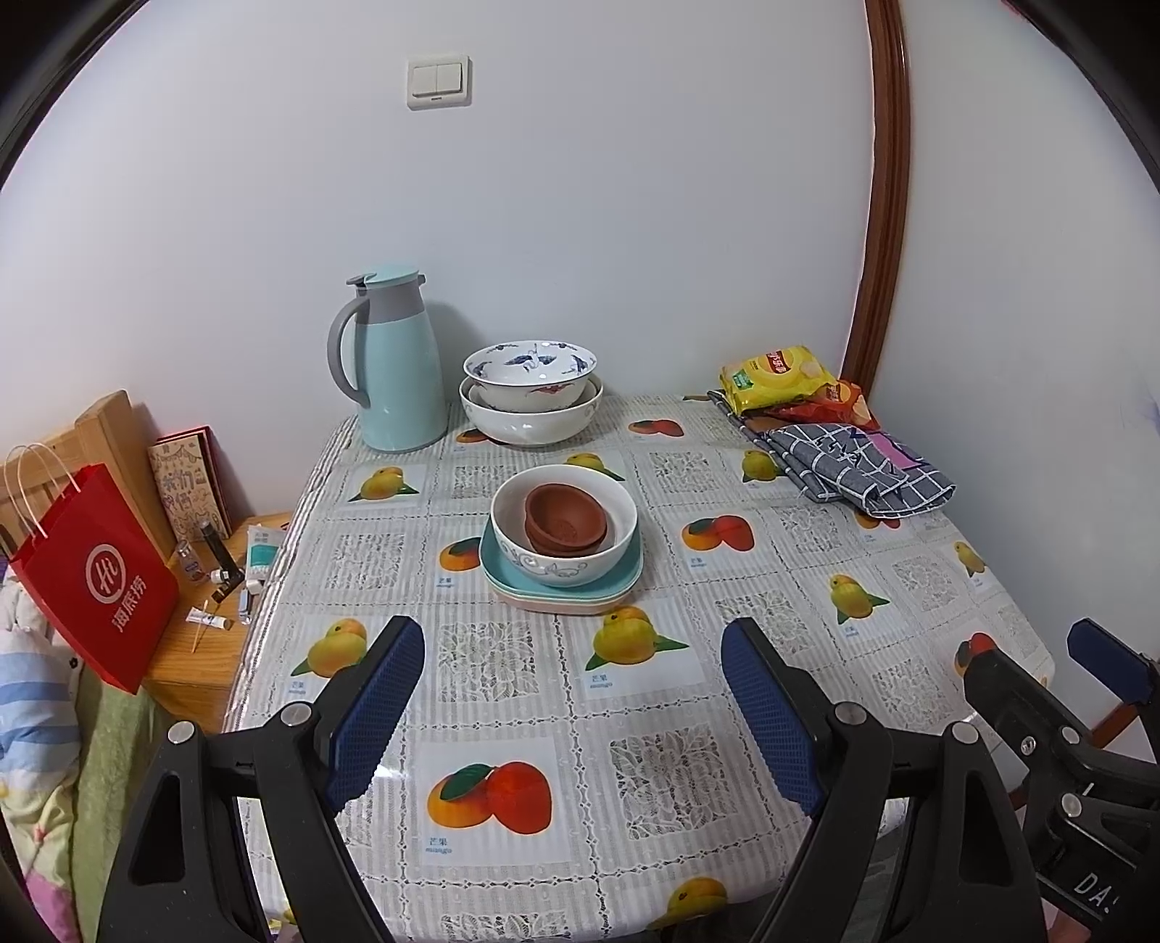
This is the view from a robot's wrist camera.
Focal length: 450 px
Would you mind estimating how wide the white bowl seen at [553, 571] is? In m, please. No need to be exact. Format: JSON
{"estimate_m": 0.12}
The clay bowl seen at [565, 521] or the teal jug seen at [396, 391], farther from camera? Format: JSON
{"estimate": "teal jug"}
